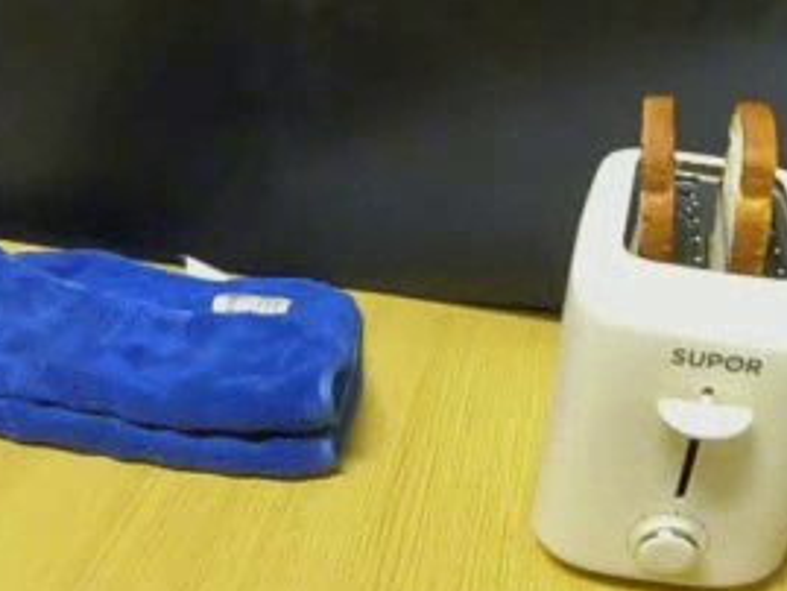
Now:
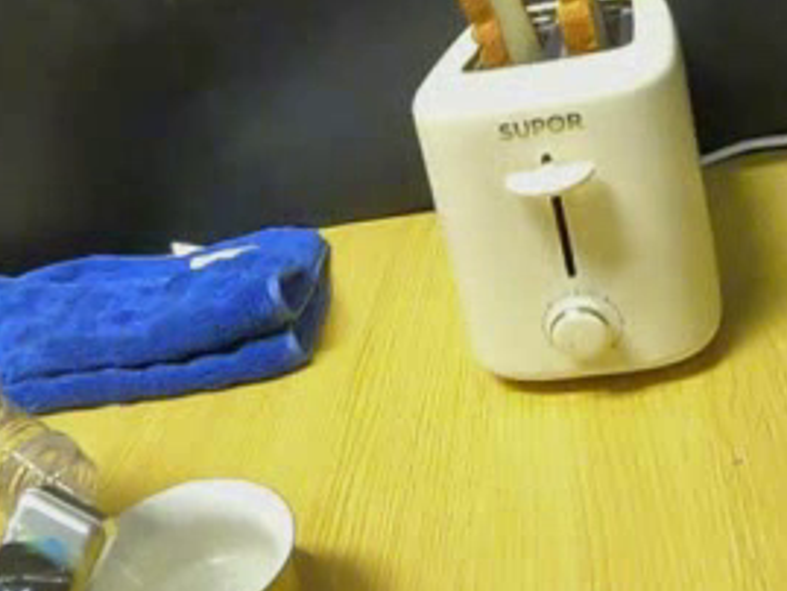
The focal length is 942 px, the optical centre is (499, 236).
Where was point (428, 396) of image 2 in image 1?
[469, 551]
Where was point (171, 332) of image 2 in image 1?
[195, 401]
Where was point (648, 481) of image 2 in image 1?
out of view
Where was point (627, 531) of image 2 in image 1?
out of view
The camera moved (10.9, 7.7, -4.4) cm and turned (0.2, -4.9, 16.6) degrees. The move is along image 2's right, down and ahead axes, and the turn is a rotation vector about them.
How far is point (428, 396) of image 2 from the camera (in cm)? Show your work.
In image 1: (469, 551)
Lens distortion: too large to triangulate
Depth ≈ 48.3 cm
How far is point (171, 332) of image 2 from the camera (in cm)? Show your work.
In image 1: (195, 401)
Lens distortion: too large to triangulate
Depth ≈ 55.1 cm
